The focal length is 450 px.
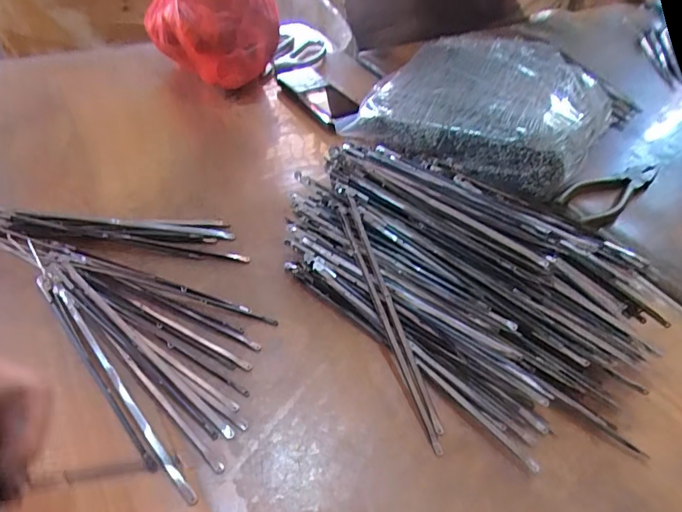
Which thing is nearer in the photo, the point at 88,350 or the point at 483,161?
the point at 88,350

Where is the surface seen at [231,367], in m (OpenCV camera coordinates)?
(-0.071, 0.073, 0.295)

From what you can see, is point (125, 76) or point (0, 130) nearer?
point (0, 130)

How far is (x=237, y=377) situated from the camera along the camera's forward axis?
0.956ft

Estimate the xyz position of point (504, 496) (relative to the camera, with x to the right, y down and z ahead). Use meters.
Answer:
(0.093, 0.137, 0.256)

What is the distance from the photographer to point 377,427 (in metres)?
0.274

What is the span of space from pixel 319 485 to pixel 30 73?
2.043 ft

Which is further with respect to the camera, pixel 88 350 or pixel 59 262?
pixel 59 262

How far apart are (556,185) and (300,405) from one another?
322 millimetres

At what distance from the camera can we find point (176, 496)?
0.790 ft

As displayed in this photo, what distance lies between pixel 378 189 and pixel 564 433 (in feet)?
0.693

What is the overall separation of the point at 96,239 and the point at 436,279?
266 millimetres

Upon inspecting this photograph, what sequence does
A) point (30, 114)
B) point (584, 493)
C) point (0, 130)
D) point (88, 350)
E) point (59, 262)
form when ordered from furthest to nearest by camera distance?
1. point (30, 114)
2. point (0, 130)
3. point (59, 262)
4. point (88, 350)
5. point (584, 493)

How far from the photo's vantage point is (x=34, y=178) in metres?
0.424

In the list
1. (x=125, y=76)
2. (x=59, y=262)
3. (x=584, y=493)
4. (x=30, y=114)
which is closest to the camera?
(x=584, y=493)

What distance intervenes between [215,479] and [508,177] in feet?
1.207

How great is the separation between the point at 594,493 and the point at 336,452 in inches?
5.98

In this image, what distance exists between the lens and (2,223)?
349mm

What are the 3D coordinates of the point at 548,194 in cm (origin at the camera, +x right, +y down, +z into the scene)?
(20.4, -6.0, 44.1)

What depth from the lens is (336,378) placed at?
296 mm

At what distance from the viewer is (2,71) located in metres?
0.571

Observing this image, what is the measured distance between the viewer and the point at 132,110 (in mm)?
719

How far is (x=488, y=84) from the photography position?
0.498m
